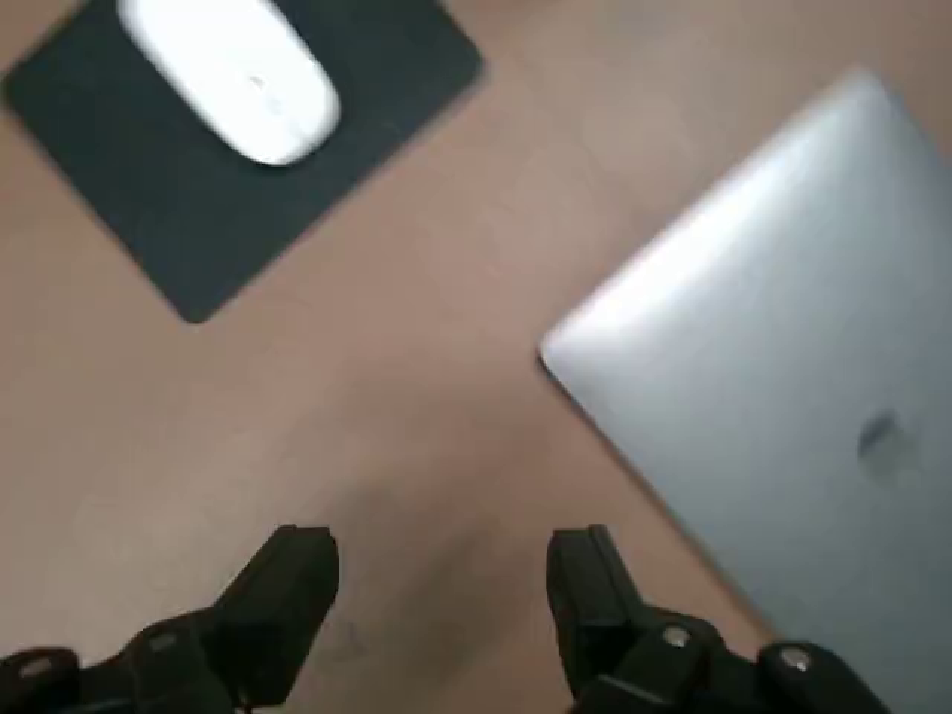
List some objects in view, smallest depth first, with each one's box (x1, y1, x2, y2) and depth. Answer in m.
1. white computer mouse: [118, 0, 341, 167], 0.267 m
2. silver laptop: [541, 73, 952, 714], 0.290 m
3. black mouse pad: [4, 0, 482, 321], 0.293 m

